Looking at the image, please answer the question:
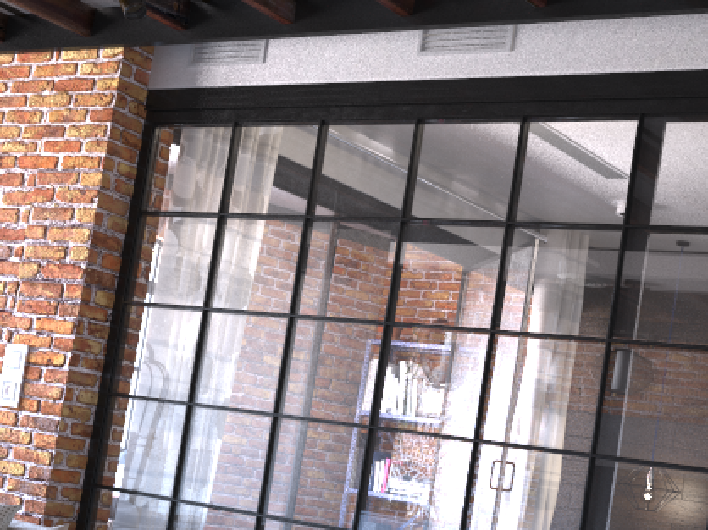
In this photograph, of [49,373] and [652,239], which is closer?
[652,239]

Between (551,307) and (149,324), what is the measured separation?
177 cm

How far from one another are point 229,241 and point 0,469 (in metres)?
1.33

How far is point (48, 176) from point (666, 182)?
8.59ft

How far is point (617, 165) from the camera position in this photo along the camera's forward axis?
499cm

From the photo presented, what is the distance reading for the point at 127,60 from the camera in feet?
20.1

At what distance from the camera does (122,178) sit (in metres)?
6.13

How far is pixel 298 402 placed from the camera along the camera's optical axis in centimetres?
550

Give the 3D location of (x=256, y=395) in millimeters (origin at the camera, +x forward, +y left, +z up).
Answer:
(5619, 367, -491)

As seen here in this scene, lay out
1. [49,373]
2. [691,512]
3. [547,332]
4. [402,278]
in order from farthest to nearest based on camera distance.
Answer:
[49,373] > [402,278] > [547,332] > [691,512]

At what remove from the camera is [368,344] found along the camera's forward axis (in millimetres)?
5387

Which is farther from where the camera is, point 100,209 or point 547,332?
point 100,209

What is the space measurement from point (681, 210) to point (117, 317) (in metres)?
2.39

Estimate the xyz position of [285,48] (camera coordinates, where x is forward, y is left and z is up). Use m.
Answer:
(5.85, 0.27, 0.83)

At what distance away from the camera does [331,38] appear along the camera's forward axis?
18.8ft

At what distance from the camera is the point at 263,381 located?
221 inches

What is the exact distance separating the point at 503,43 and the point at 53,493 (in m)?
2.45

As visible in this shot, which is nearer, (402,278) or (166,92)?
(402,278)

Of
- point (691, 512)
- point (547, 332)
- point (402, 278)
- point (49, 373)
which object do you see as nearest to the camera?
point (691, 512)

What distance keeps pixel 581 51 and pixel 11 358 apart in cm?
260

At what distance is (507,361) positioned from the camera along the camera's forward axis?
5.06m

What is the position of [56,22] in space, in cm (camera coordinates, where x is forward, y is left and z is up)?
(602, 118, 96)

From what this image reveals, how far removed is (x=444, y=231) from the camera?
209 inches
